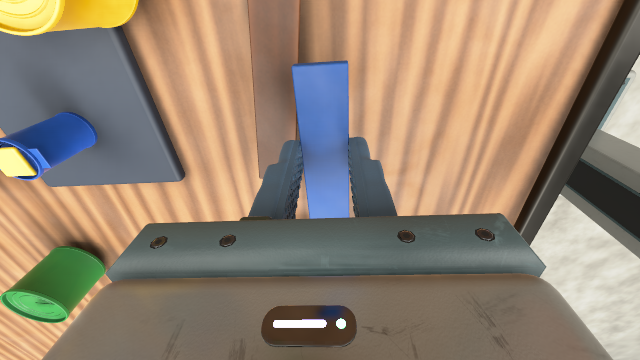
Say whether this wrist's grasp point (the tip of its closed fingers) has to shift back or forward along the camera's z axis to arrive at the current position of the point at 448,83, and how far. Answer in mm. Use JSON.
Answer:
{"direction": "forward", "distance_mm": 23}

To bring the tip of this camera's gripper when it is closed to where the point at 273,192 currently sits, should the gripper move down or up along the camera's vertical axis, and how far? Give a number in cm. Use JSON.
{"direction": "down", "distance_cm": 2.3}

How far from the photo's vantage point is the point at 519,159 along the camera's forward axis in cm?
21.9

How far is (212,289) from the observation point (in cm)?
6.0

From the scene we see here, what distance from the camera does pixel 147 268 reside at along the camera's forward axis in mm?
67

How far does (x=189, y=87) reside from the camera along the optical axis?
19.3 centimetres

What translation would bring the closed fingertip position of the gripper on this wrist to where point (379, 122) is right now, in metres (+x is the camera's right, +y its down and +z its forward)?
(0.044, -0.028, 0.041)

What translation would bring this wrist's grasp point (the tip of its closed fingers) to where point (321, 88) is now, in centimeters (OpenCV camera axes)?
(-0.2, -3.2, -2.4)

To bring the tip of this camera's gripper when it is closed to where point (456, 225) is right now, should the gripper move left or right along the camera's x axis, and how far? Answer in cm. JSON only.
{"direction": "right", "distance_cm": 3.5}

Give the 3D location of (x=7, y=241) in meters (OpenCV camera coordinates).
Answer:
(-0.365, 0.072, 0.299)

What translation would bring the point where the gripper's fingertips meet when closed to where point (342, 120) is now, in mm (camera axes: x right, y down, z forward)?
(10, -17, -15)

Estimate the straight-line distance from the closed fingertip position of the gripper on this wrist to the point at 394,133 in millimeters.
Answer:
77

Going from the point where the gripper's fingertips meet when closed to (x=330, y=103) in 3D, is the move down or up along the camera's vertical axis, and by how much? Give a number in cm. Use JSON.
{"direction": "up", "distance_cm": 2.5}

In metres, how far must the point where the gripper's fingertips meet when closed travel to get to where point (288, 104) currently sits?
0.05

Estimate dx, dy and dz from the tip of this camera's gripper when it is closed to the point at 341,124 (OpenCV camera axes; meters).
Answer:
(0.009, -0.015, -0.013)

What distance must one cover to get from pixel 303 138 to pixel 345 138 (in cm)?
2.6

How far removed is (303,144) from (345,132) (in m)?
0.03

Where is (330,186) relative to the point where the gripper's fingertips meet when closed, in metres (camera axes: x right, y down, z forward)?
(0.004, 0.022, 0.012)

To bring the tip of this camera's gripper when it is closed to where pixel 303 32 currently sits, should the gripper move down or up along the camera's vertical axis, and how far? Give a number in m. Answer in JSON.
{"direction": "up", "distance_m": 0.081}

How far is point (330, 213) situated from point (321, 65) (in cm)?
10.1
